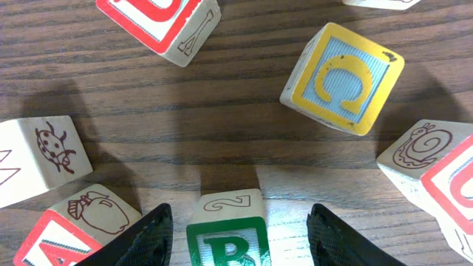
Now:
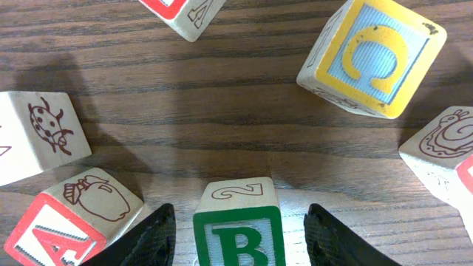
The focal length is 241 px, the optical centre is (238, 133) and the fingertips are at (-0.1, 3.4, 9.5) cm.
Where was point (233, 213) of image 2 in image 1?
[222, 224]
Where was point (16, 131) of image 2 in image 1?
[24, 154]
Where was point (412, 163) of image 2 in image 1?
[388, 173]
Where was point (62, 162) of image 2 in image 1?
[66, 180]
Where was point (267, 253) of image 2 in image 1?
[254, 260]
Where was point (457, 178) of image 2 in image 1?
[422, 187]
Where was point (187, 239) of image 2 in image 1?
[183, 248]
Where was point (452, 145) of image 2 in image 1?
[419, 156]
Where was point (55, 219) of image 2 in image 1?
[60, 233]
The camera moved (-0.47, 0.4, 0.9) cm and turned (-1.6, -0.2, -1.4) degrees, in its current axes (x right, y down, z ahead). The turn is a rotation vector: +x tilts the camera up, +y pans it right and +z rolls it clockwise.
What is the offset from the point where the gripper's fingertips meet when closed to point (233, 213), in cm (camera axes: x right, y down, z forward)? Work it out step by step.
In image 1: (222, 224)
Lens distortion: small
Corrected for the turn = (222, 224) rotated by (1.6, 0.2, 1.4) degrees = (221, 216)
Disparity in x = 221 - 233 = -12 px
Pixels from centre = 221 - 238 = -17 px
Depth = (focal length * move right - pixels from centre * move ahead) / disparity = (241 * (-0.47) - (-17) * 0.9) / (-12) = (-113.27 - (-15.3)) / (-12) = -97.97 / (-12) = 8.2 cm
Right of the camera = (x - centre x) * depth / focal length = (233 - 238) * 8.2 / 241 = -0.2 cm
Down from the camera = (y - centre y) * depth / focal length = (213 - 133) * 8.2 / 241 = 2.7 cm
From the fingertips = (right, down, depth) - fingertips = (-0.2, 2.7, 8.2) - (-0.1, 3.4, 9.5) = (-0.1, -0.7, -1.3) cm
Between the fingers? maybe
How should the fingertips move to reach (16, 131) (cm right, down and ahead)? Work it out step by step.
In image 1: (24, 154)
Lens distortion: small
Corrected for the turn = (24, 154) rotated by (1.6, 0.2, 1.4) degrees = (26, 142)
Disparity in y = 142 - 131 = 11 px
Pixels from centre = 142 - 133 = 9 px
Depth = (focal length * move down - pixels from centre * move ahead) / disparity = (241 * 0.4 - 9 * 0.9) / 11 = (96.4 - 8.1) / 11 = 88.3 / 11 = 8.0 cm
Right of the camera = (x - centre x) * depth / focal length = (16 - 238) * 8.0 / 241 = -7.4 cm
Down from the camera = (y - centre y) * depth / focal length = (131 - 133) * 8.0 / 241 = -0.1 cm
From the fingertips = (right, down, depth) - fingertips = (-7.4, -0.1, 8.0) - (-0.1, 3.4, 9.5) = (-7.3, -3.5, -1.5) cm
Between the fingers? no
